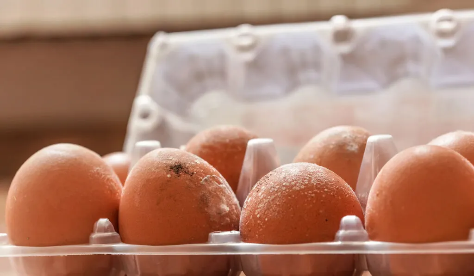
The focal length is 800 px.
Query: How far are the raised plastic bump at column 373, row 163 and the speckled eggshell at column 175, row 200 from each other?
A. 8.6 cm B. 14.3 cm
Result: A
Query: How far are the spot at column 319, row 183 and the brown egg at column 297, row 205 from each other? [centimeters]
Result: 1.3 cm
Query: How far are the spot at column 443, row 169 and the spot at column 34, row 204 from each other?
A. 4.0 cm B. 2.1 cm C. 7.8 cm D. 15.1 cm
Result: D
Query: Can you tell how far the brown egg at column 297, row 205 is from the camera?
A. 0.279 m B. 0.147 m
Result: A
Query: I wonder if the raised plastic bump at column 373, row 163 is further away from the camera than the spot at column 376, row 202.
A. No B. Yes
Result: B
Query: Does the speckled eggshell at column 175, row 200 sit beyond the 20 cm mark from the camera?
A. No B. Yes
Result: B
